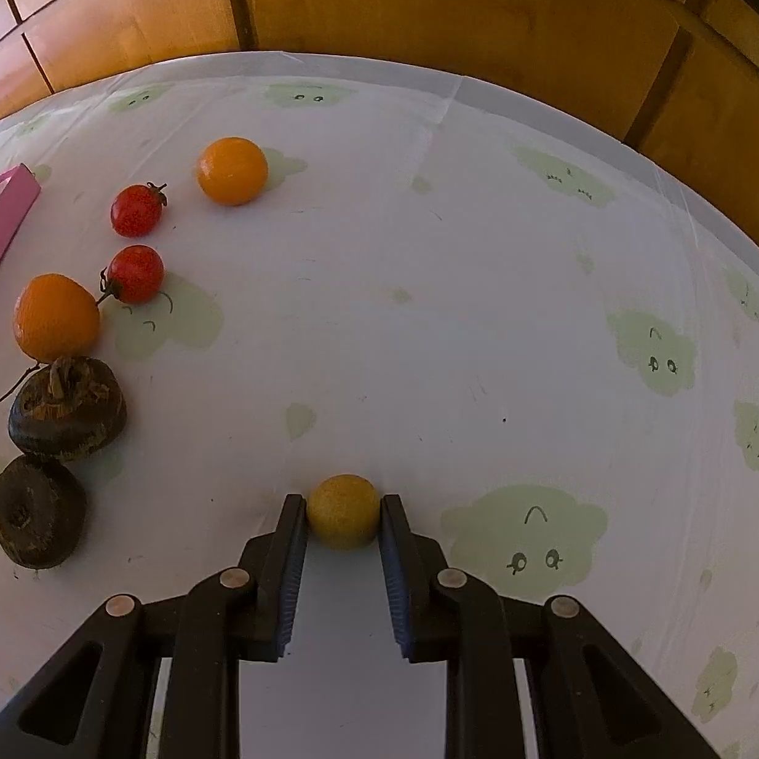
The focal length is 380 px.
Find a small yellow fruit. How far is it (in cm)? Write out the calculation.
Position in the image: (344, 504)
Edges: (307, 511), (379, 511)
Apparent span = 379 - 307 = 72 px
Actual span ≈ 2.2 cm
Depth = focal length × actual span / apparent span = 380 × 2.2 / 72 = 11.6 cm
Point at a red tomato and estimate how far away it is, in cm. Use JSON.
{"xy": [136, 210], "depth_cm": 14.6}
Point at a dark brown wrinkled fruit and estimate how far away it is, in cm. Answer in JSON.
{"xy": [67, 410], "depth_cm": 10.5}
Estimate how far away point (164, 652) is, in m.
0.063
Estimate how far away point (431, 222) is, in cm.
15.6
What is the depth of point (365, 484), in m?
0.115
